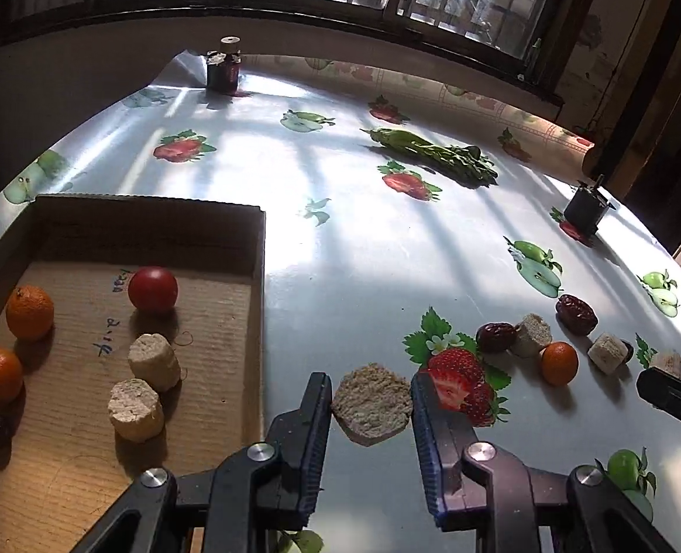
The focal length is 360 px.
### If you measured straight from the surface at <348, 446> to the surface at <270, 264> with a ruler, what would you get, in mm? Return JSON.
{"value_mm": 142}

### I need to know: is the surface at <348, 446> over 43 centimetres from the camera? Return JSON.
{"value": false}

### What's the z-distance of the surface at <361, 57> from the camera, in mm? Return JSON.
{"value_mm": 1087}

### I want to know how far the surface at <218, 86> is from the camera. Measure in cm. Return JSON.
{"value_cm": 53.3}

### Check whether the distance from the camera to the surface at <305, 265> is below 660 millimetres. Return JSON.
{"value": true}

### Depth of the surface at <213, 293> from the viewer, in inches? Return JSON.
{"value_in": 8.9}

